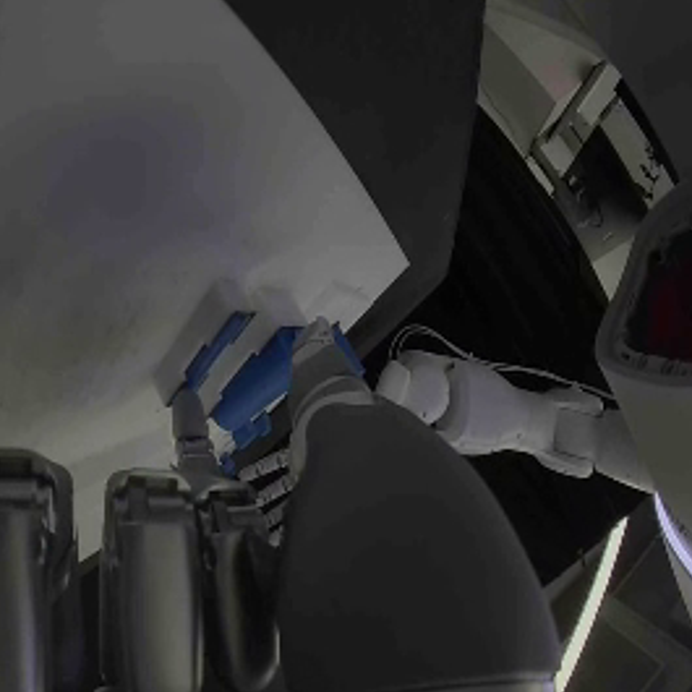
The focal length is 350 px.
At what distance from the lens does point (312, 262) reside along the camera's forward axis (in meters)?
0.202

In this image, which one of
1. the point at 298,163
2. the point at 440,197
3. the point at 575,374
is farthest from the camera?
the point at 575,374

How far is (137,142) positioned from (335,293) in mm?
205

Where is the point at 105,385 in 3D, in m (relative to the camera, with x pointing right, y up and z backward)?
(-0.098, -0.009, -0.122)

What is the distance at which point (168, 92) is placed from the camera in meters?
0.068

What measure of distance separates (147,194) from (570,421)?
66.5 cm

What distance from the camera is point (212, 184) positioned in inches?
3.98

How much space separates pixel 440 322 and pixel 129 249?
1.378m

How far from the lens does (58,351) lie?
87 mm

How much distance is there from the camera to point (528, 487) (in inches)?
51.56

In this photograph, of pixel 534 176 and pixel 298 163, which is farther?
pixel 534 176

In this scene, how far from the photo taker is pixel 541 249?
128.4cm

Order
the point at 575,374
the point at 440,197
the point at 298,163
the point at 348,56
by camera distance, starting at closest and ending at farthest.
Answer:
the point at 348,56 → the point at 298,163 → the point at 440,197 → the point at 575,374

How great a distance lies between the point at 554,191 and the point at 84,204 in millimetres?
1601

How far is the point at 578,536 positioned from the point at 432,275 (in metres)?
1.289

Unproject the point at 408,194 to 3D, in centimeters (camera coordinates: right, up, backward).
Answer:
(4.5, 8.5, -24.3)

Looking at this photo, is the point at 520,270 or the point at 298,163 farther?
the point at 520,270

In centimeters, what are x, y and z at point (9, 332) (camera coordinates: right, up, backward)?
(-8.8, 0.8, -6.6)

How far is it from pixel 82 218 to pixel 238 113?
48 mm

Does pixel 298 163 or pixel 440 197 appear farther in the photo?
pixel 440 197

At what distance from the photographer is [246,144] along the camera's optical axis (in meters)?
0.101

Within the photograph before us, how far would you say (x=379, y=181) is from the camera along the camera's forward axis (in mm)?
194

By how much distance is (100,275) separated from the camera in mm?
86
